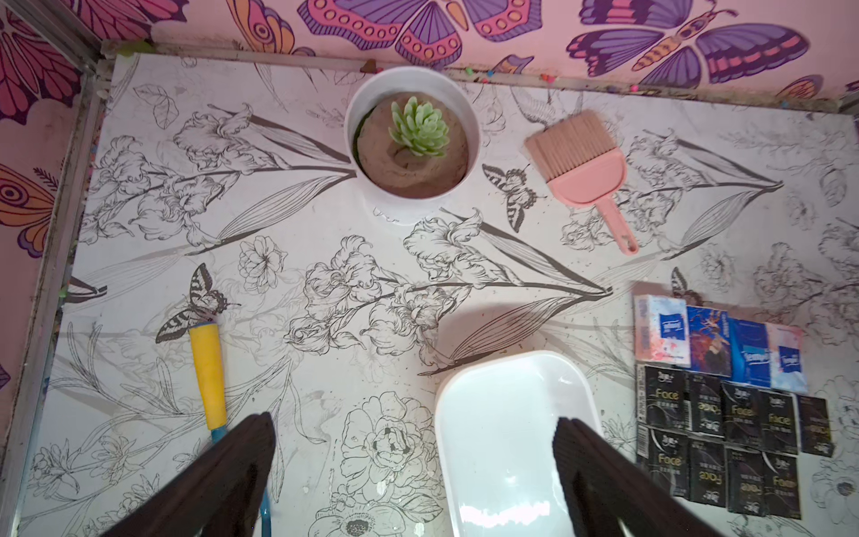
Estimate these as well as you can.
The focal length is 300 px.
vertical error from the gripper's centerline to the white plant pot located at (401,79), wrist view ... Up 105 millimetres.
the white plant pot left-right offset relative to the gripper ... Left 17 millimetres.
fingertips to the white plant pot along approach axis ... 281 millimetres.
